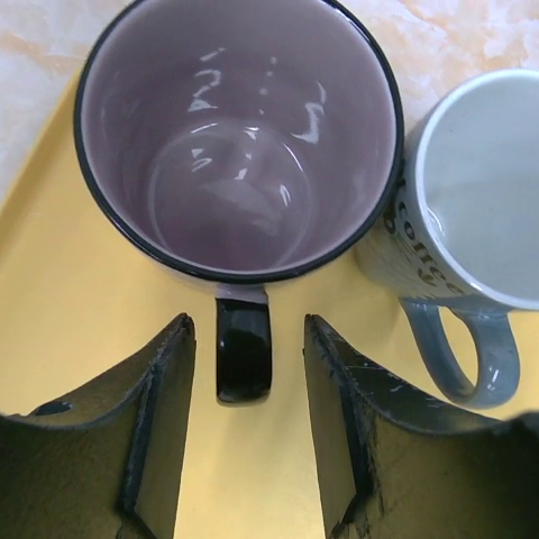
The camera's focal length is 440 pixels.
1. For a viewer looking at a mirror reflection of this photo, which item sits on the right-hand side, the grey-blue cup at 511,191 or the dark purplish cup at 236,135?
the dark purplish cup
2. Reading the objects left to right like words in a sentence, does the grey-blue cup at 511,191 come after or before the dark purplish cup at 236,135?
after
